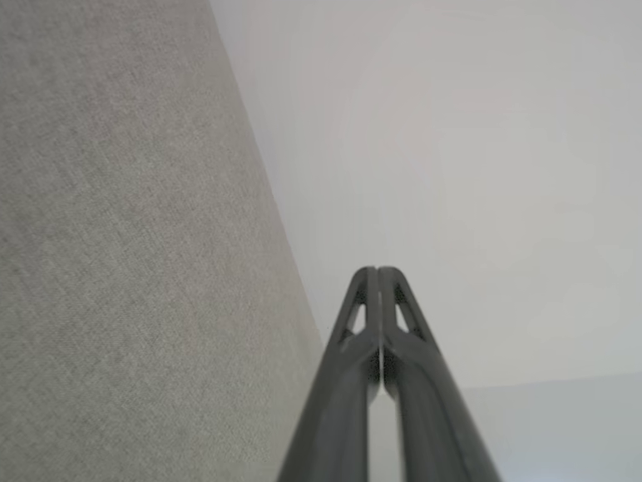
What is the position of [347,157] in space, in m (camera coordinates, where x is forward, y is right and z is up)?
(0.577, 0.037, 0.120)

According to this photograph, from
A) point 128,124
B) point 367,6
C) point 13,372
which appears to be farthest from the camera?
point 367,6

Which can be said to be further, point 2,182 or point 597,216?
point 597,216

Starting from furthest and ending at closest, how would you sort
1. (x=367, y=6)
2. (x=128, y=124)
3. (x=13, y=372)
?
(x=367, y=6), (x=128, y=124), (x=13, y=372)

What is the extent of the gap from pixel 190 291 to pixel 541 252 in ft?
1.70

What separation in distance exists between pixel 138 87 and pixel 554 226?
0.54 m

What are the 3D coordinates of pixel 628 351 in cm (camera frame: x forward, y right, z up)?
(63.9, 52.1, -19.2)

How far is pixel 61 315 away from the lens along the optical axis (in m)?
0.18

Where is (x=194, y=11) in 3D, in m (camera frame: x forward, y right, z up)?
(0.318, -0.098, 0.178)

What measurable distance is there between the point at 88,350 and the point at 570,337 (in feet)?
2.29

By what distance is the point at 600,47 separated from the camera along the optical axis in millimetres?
425

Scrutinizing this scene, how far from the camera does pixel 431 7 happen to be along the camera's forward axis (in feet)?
1.50

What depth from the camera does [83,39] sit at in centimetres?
20.7

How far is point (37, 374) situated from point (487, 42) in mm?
513

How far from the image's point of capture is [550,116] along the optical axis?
48.0cm

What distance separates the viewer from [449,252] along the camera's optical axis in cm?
61.3

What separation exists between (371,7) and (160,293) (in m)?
0.42

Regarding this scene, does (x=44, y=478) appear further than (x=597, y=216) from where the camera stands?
No

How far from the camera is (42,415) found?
0.17 m

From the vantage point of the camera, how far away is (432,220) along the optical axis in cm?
59.0

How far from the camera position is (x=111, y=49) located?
0.22 meters

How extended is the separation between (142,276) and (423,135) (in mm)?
414

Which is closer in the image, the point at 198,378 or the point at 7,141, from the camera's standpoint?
the point at 7,141
